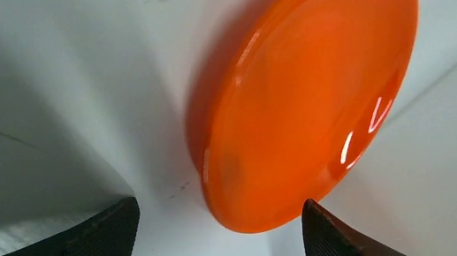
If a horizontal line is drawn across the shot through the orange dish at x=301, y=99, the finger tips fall below it.
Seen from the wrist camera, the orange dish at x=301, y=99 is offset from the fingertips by 4 cm right.
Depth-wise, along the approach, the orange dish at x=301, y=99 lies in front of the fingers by 6 cm.
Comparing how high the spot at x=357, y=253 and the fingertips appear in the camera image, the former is lower.
